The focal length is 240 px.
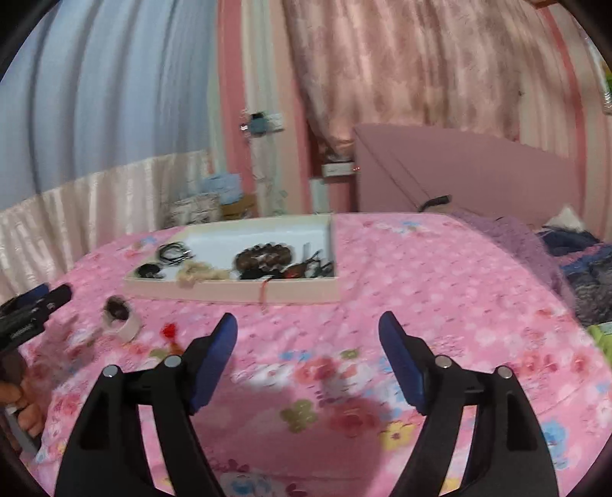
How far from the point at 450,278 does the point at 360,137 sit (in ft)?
3.002

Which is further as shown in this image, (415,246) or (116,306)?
(415,246)

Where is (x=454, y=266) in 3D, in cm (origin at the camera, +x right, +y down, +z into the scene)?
(21.5, 2.2, 29.5)

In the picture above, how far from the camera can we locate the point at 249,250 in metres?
0.380

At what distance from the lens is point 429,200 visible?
3.349ft

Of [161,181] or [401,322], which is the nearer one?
[401,322]

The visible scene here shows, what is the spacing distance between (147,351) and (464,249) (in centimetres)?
47.6

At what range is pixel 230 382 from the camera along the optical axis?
0.563ft

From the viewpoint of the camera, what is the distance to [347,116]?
3.317 ft

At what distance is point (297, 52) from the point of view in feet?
2.727

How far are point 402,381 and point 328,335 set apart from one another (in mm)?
145

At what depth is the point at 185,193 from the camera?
3.382 feet

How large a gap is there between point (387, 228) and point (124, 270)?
539 mm

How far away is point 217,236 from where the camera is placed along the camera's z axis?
49.5 cm

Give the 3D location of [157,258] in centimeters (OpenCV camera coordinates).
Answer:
(-27.5, 1.3, 37.5)

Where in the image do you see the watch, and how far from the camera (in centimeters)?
[119,314], 24.2 centimeters

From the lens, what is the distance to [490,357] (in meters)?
0.151

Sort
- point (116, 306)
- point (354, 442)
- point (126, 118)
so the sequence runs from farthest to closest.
point (126, 118), point (116, 306), point (354, 442)

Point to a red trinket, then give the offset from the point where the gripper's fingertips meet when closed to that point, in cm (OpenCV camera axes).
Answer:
(169, 329), offset (-15.1, 5.0, 8.9)
